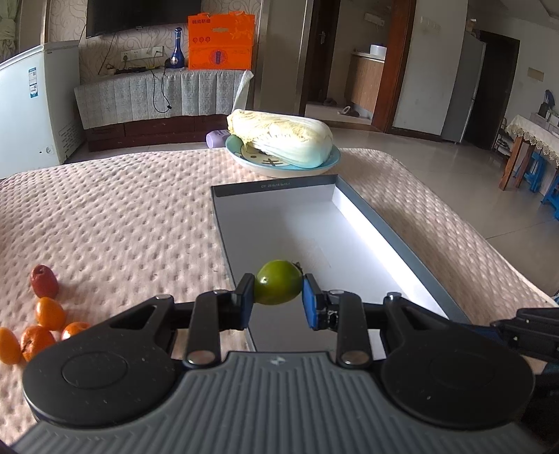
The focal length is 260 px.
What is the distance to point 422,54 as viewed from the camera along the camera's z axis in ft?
6.302

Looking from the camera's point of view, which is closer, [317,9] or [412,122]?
[317,9]

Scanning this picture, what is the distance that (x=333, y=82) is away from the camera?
10.299ft

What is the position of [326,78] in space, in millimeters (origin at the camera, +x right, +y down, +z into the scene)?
(634, -1867, 3059)

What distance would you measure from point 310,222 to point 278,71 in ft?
6.290

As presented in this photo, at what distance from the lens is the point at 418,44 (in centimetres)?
184.8

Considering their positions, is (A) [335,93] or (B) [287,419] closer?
(B) [287,419]

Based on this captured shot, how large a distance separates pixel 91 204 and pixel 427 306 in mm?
445

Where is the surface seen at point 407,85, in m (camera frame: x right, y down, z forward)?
(1.296, -1.344, 2.132)

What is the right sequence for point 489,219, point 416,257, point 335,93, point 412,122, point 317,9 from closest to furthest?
point 416,257, point 489,219, point 317,9, point 412,122, point 335,93

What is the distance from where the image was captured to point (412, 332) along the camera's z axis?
6.6 centimetres

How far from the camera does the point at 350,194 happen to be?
328 mm

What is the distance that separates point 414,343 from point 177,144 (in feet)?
5.914

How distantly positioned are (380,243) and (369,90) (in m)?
3.067

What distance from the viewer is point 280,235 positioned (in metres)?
0.298

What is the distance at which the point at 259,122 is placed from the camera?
427 millimetres

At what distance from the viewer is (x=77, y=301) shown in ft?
0.625
